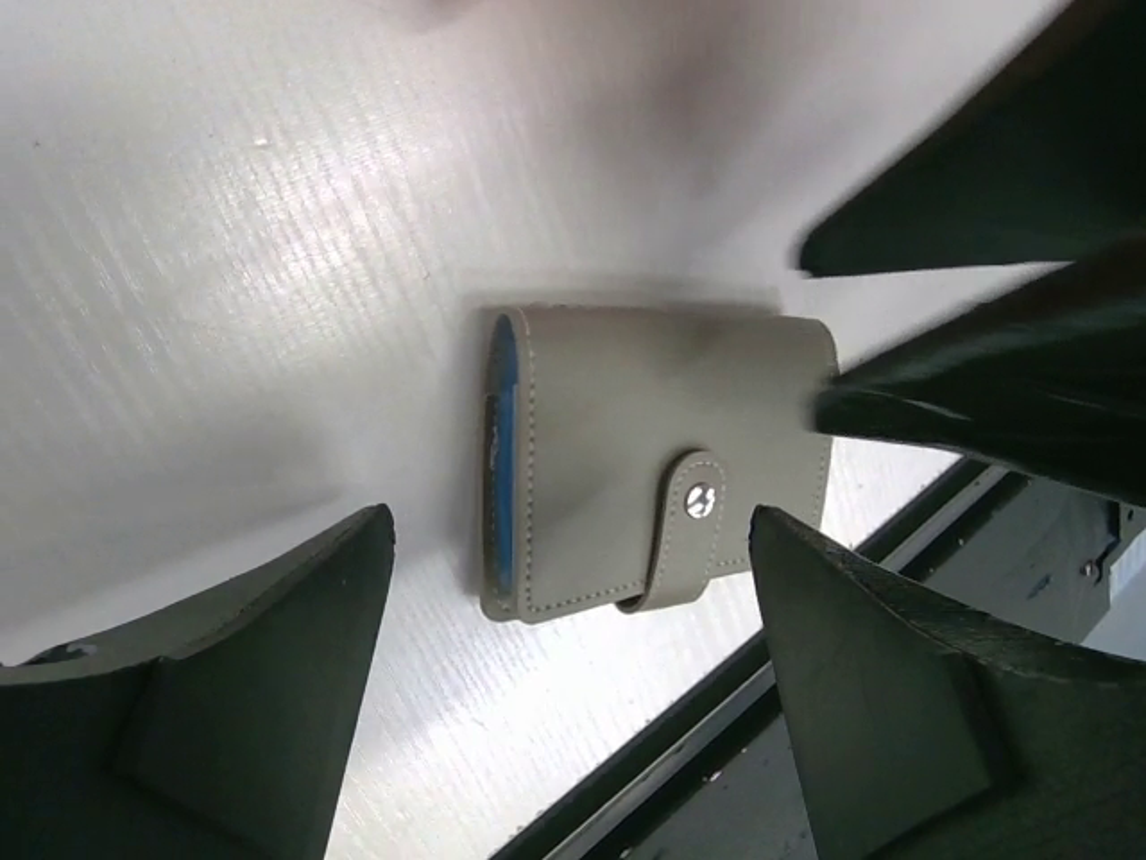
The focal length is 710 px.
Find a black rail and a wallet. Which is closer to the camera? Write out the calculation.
Black rail: at (717, 755), depth ≈ 24.9 cm
Wallet: at (654, 432), depth ≈ 17.4 cm
Compare the depths: 17.4 < 24.9
Closer to the camera: wallet
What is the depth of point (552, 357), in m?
0.156
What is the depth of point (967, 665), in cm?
6.8
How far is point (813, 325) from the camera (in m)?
0.202
